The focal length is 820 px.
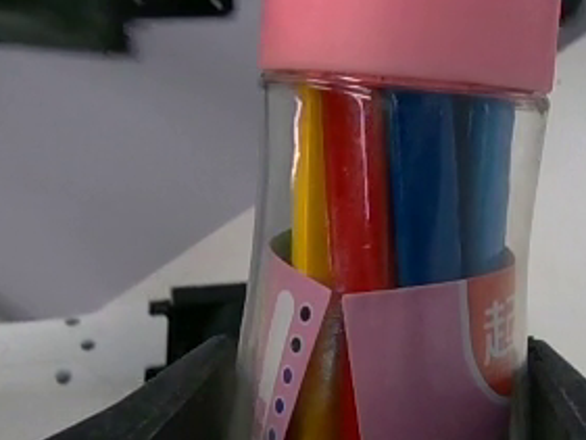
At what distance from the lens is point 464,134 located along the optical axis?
102 mm

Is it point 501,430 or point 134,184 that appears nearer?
point 501,430

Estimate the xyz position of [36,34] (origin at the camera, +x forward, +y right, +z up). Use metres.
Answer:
(0.125, -0.037, 0.027)

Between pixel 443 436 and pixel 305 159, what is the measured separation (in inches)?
1.61

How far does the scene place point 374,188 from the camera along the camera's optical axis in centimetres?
10.3

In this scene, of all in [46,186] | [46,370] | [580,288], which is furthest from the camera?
[46,186]

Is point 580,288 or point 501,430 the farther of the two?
point 580,288

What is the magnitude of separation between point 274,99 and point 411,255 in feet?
0.092

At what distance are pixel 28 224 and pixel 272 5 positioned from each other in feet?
2.075

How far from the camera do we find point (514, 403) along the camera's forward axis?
115mm

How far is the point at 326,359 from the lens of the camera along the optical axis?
10.6 cm

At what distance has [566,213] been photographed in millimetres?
514

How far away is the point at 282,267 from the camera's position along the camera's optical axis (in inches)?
4.36

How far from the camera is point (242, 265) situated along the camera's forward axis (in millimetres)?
675

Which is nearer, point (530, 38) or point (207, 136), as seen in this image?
point (530, 38)

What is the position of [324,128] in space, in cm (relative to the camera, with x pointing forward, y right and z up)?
(10.4, 0.4, 1.2)

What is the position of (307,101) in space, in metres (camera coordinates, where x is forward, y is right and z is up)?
(0.105, 0.002, 0.015)

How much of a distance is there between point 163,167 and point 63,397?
32.5 cm

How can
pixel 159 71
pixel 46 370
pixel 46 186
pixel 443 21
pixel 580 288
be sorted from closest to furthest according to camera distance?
1. pixel 443 21
2. pixel 46 370
3. pixel 580 288
4. pixel 159 71
5. pixel 46 186

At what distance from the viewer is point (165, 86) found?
65.0 cm

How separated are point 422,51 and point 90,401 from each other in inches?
12.90

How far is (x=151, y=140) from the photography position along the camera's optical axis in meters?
0.675
